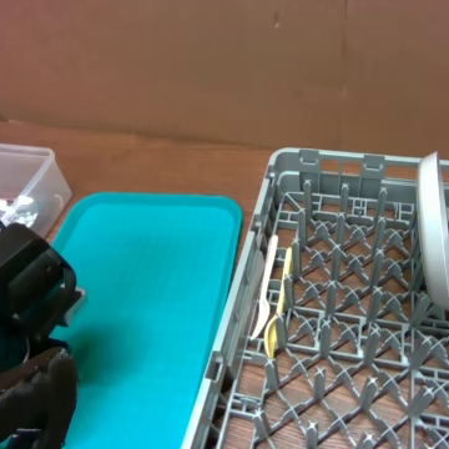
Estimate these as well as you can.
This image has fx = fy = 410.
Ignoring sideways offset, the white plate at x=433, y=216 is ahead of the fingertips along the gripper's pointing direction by 11 in.
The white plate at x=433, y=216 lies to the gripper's right.
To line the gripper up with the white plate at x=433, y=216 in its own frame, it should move 6 in right and 3 in down.
